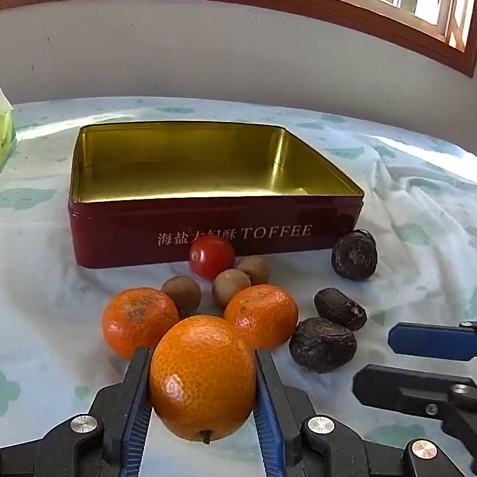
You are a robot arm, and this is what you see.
Is a small rightward camera yaw a good way to centre the dark fruit at x=321, y=344?
A) no B) yes
B)
Does the dark fruit at x=321, y=344 lie within pixel columns width / 2 to width?
A) no B) yes
B)
If the two objects were slid sideways until they lined up along the camera's line of sight, which would be blocked from view, the big orange at x=203, y=372 or the red tomato at x=210, y=251?
A) the big orange B) the red tomato
B)
First claim: the big orange at x=203, y=372 is nearer the camera than the dark fruit at x=321, y=344. Second claim: the dark fruit at x=321, y=344 is nearer the camera than the big orange at x=203, y=372. Which is true, the second claim or the first claim?
A) the second claim B) the first claim
B)
To drag a selection box from the center of the red tomato at x=210, y=251 to the center of the big orange at x=203, y=372 in top-origin pixel coordinates, would the y displacement be positive or negative?
A) positive B) negative
A)
